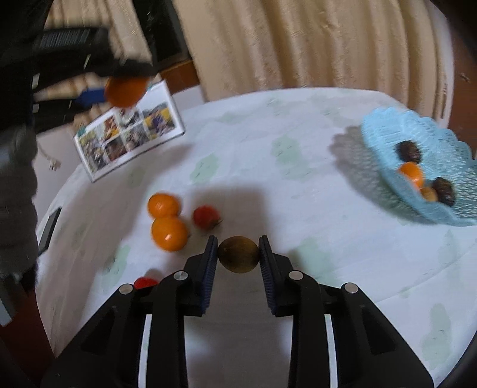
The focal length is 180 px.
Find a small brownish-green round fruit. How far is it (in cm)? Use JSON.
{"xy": [238, 254], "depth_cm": 10.8}
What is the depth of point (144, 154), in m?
0.388
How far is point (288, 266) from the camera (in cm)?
8.5
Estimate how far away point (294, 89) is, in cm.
39.8
